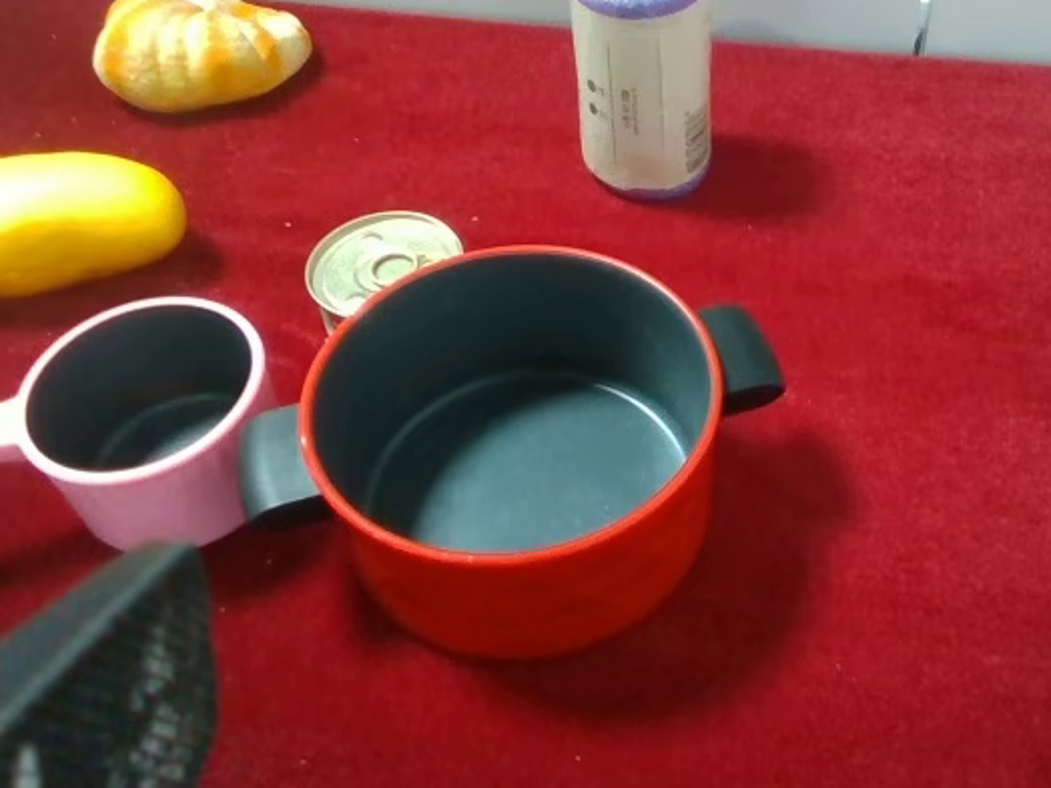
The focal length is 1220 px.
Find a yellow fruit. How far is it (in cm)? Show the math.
Location: (83, 215)
Opposite edges: (93, 153), (93, 277)
Apparent size = 277 - 153 = 124 px
True size ≈ 5.5 cm
Distance from the camera = focal length * true size / apparent size = 1220 * 5.5 / 124 = 54.1 cm
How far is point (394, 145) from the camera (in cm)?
62.7
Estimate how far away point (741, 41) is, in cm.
70.1
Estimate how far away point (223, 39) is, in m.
0.64
